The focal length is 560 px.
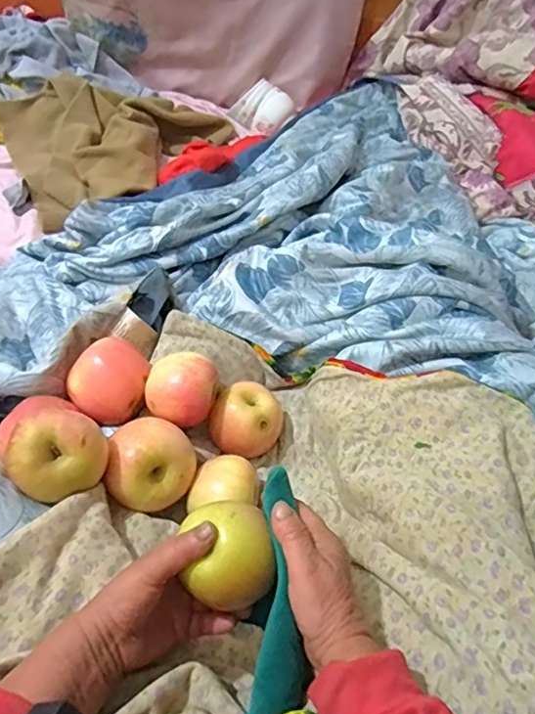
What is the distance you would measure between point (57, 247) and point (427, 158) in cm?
74.4

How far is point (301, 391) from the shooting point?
72.8 cm

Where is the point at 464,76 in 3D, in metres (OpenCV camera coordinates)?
(0.424, -0.604, 1.190)

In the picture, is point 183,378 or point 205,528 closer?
point 205,528

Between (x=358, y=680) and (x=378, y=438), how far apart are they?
28.6 cm

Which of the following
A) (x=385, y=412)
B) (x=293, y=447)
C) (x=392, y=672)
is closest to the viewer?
(x=392, y=672)

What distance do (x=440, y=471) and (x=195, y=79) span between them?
1.16 meters

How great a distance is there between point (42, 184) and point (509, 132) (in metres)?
0.90

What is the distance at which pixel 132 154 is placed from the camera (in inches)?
41.83

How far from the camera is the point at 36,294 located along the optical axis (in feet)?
2.39

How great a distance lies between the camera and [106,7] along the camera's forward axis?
47.44 inches

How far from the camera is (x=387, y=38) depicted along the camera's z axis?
4.358 ft

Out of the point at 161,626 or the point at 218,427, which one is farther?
the point at 218,427

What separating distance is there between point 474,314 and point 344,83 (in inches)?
35.69

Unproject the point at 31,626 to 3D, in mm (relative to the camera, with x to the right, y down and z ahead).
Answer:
(-172, 196, 419)

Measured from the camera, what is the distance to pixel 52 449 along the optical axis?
1.697 feet

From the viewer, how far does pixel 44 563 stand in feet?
1.49

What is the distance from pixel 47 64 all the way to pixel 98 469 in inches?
41.31

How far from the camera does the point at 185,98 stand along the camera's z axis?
1.34 metres

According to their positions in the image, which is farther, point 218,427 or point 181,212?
point 181,212

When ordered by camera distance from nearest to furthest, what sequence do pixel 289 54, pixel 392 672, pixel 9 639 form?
pixel 392 672 < pixel 9 639 < pixel 289 54

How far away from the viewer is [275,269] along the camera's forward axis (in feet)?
2.52

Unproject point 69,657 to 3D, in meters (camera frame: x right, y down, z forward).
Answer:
(-0.130, 0.198, 0.379)
